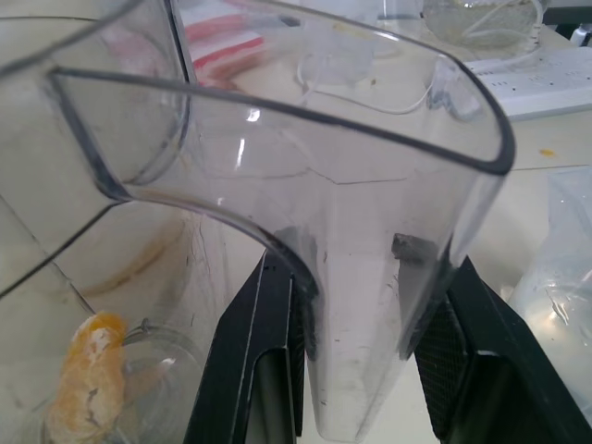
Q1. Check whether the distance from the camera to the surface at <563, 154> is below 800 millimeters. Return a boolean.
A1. True

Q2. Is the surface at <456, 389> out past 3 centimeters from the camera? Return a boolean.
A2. True

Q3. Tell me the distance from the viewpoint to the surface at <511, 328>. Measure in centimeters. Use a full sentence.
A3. The z-distance from the camera to the surface at <511, 328> is 6.3 centimeters.

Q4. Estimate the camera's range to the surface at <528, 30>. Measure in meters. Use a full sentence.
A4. The estimated depth of the surface at <528, 30> from the camera is 0.446 meters.

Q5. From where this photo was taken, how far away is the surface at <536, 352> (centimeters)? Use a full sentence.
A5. The surface at <536, 352> sits 6.0 centimeters from the camera.

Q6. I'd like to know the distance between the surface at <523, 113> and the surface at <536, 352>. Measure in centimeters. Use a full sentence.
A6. The 3D distance between the surface at <523, 113> and the surface at <536, 352> comes to 36.8 centimeters.

